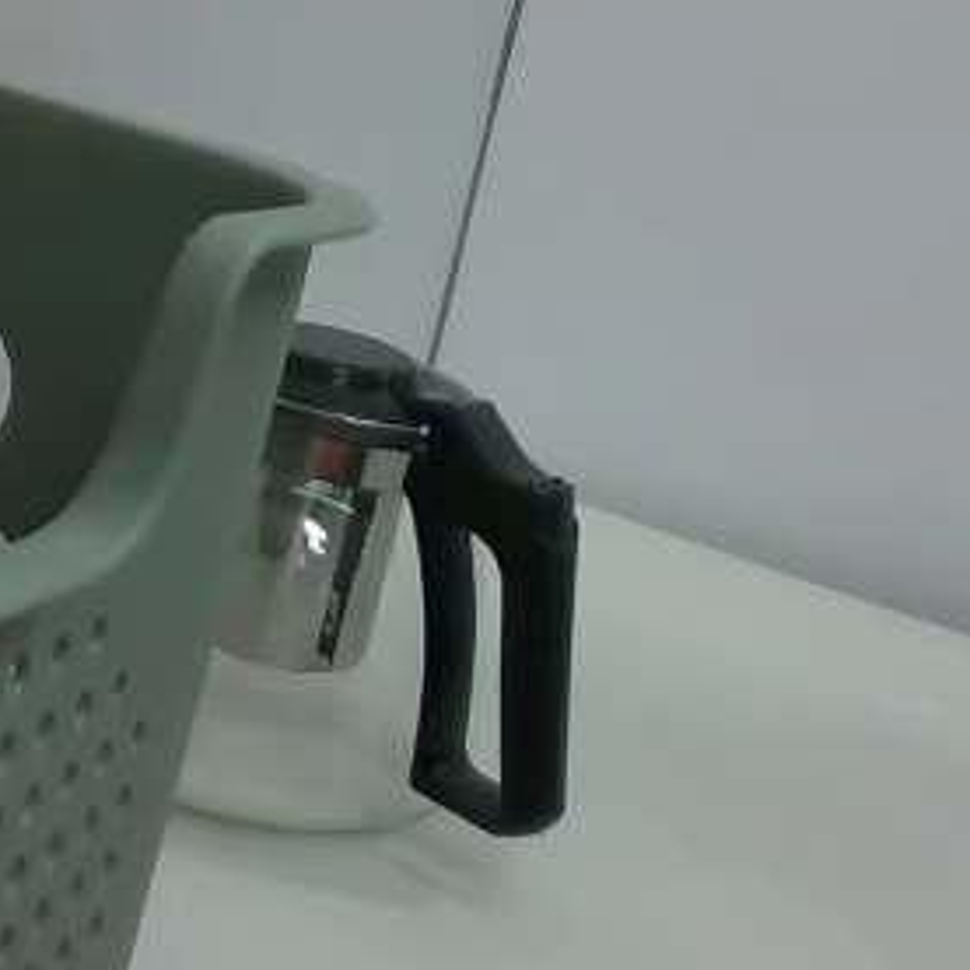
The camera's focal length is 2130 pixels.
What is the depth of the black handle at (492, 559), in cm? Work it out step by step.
True size ≈ 10.8 cm
Endpoints: (492, 407), (492, 831)
Size in pixels = 831 − 407 = 424 px
Depth = focal length × true size ÷ size in pixels = 2130 × 10.8 ÷ 424 = 54.3 cm
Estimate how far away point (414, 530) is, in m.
0.557
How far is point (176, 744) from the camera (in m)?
0.314
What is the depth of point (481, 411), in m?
0.541
